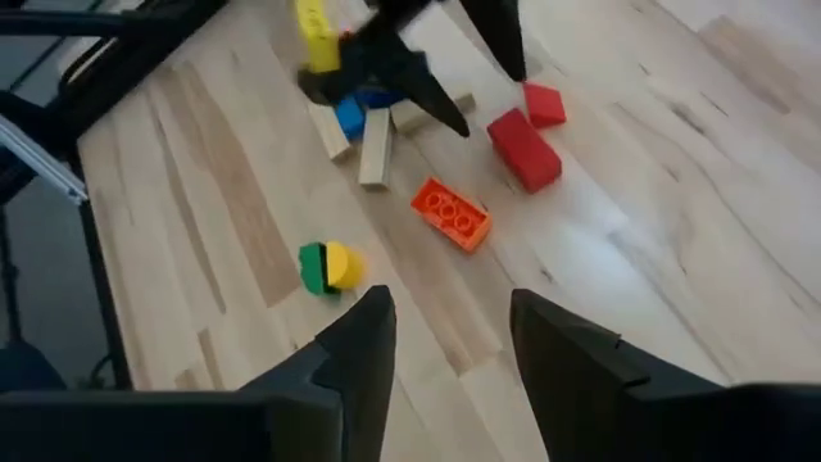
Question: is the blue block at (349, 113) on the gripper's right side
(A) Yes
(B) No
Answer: (B)

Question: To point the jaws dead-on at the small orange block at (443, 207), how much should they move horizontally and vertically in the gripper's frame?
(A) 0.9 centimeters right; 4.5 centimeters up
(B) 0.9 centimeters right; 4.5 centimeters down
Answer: (B)

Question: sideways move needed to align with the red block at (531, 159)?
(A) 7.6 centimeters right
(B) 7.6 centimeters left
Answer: (A)

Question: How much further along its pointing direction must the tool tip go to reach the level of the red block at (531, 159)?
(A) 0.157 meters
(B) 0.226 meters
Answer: (B)

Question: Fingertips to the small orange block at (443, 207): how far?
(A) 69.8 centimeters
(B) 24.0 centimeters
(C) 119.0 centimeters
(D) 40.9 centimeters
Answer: (B)

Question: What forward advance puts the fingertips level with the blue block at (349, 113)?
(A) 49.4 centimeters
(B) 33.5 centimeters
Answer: (B)

